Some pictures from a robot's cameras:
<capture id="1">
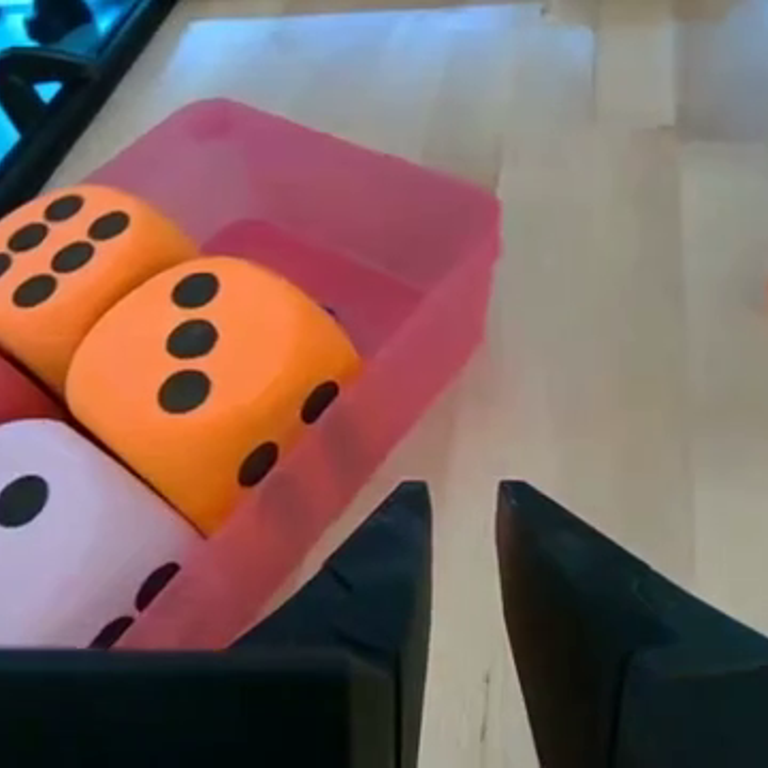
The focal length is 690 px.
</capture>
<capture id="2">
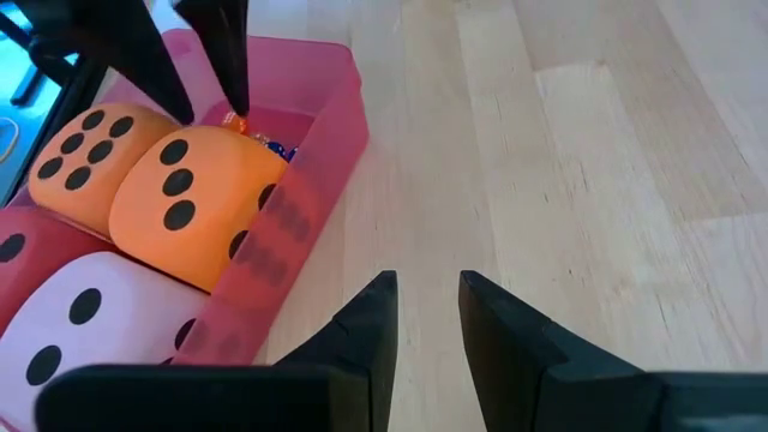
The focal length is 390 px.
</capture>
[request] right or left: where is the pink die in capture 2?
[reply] left
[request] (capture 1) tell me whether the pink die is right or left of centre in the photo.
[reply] left
